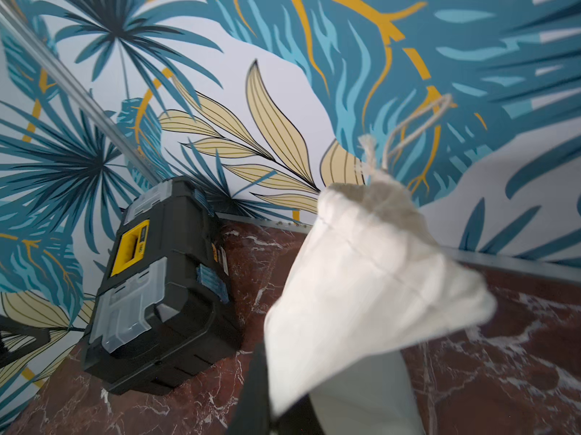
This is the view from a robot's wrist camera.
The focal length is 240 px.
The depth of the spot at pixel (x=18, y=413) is 54.4 cm.
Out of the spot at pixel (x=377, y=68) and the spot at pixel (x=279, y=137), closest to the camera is the spot at pixel (x=377, y=68).
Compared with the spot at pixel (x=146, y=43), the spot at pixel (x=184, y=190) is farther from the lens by 14.1 cm.
